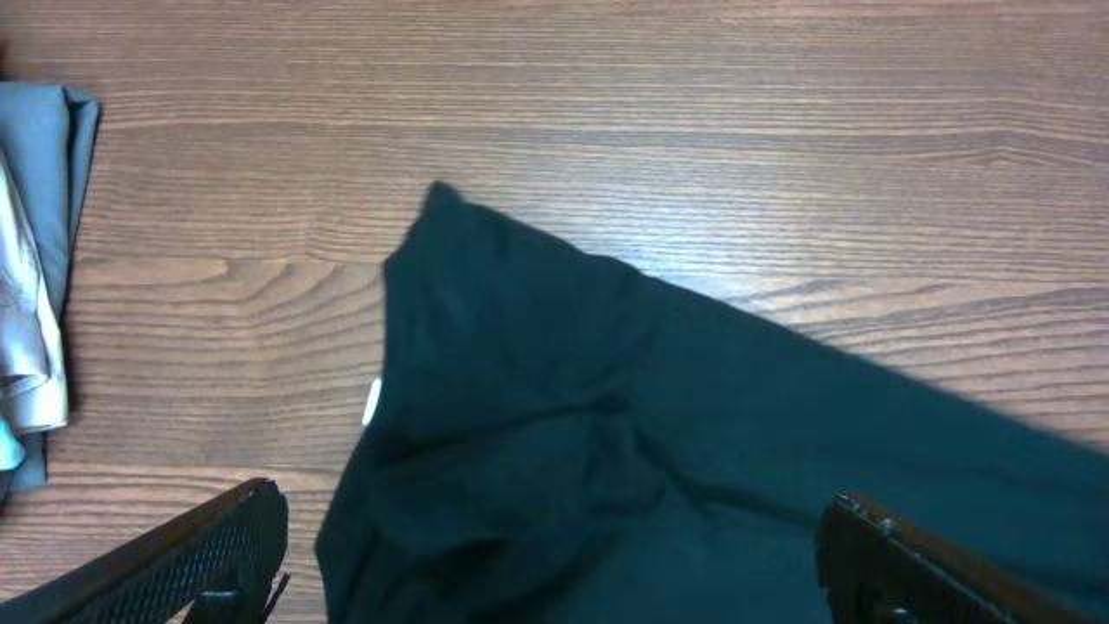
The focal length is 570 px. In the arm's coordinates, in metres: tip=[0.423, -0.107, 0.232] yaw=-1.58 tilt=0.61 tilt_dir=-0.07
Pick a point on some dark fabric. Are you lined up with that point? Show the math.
Dark fabric: at (617, 439)
Where the gripper would land if lowered straight down: (538, 434)
Gap right in the picture: about 0.046 m
Gap up in the picture: about -0.003 m
Picture right, in the arm's axes = (cos(yaw), sin(yaw)) = (cos(-1.58), sin(-1.58)) = (-0.009, -1.000)
Picture up, in the arm's axes = (-sin(yaw), cos(yaw)) = (1.000, -0.009)
Move = gap right * picture right + gap up * picture up = 0.046 * (-0.009, -1.000) + (-0.003) * (1.000, -0.009) = (-0.003, -0.046) m
Target = tip + move = (0.423, -0.107) + (-0.003, -0.046) = (0.420, -0.153) m
Distance to move = sqrt((-0.003)^2 + (-0.046)^2) = 0.046 m
Lined up (within 0.02 m)? 0.046 >= 0.02, so no
